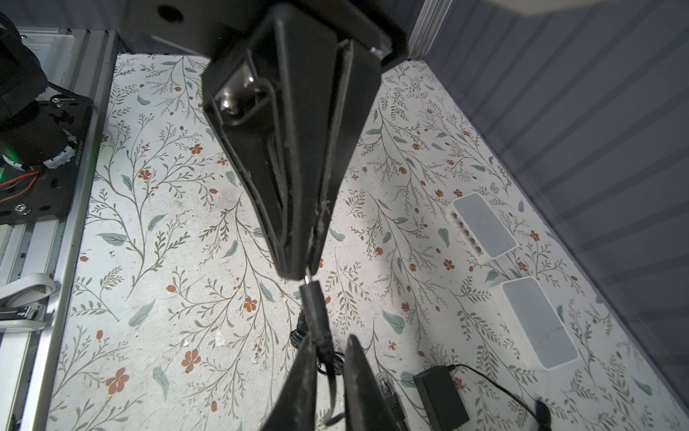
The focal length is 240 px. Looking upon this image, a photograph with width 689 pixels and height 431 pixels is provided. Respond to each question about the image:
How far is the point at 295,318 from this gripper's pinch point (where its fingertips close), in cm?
21.3

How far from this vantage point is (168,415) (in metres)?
0.229

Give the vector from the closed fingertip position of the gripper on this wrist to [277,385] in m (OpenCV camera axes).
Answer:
(-0.056, 0.123, 0.162)

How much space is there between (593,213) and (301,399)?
0.577 m

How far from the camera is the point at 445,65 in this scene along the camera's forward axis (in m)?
0.655

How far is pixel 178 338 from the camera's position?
26.0 cm

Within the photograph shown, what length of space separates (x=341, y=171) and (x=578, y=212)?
0.556m

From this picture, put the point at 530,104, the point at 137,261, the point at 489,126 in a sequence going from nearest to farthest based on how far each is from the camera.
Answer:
the point at 137,261, the point at 530,104, the point at 489,126

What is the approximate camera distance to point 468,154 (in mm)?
505

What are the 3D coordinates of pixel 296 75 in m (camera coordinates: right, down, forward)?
(-0.010, -0.036, 0.070)

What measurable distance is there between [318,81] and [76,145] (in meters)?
0.447

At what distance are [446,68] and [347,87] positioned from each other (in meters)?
0.720

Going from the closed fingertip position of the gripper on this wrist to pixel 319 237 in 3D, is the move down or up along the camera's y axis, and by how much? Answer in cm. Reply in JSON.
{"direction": "up", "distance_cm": 4.1}

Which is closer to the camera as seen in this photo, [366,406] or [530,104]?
[366,406]

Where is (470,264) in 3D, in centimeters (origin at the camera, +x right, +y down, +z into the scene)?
(21.6, 8.0, 37.5)

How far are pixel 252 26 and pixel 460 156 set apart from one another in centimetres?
51.9

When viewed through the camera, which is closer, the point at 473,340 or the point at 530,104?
the point at 473,340

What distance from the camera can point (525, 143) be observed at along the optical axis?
0.498 m

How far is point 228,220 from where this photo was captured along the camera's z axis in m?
0.336

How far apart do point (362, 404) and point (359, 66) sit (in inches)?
3.85

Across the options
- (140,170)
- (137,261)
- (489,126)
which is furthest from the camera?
(489,126)

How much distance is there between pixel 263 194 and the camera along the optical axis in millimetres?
100

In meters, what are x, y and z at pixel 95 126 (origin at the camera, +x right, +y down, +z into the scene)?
(-0.363, -0.121, 0.372)

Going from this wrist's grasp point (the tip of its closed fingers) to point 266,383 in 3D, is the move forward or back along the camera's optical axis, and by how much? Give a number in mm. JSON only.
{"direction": "forward", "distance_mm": 161}

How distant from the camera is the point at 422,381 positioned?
0.263m

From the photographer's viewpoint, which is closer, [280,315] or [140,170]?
[280,315]

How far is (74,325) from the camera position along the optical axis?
248 millimetres
